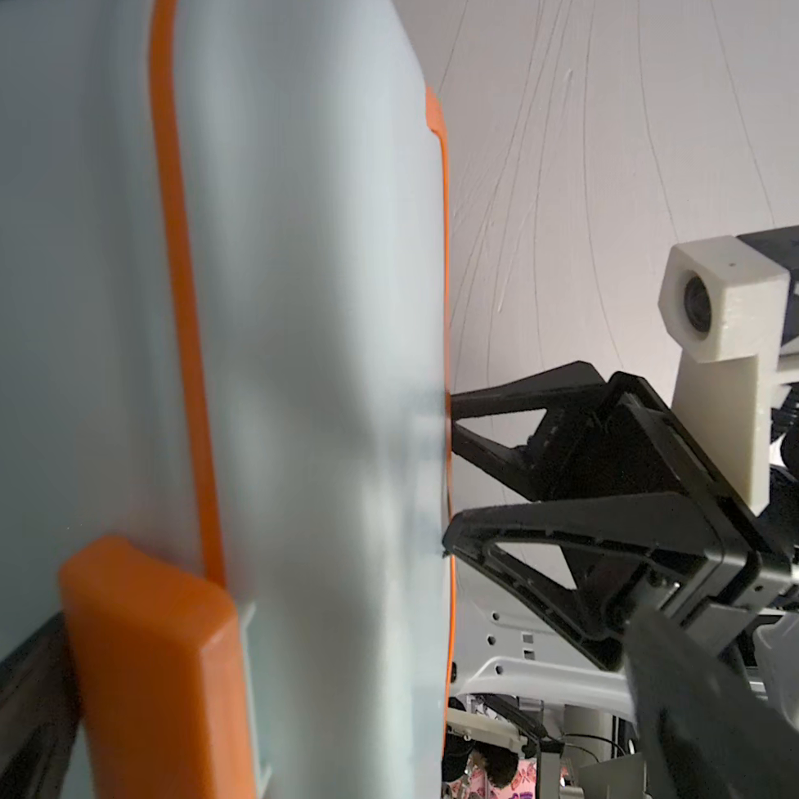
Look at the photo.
Query: gap between jaw tips and the orange clasp at column 154, row 673?
Result: Distance is 3.3 centimeters.
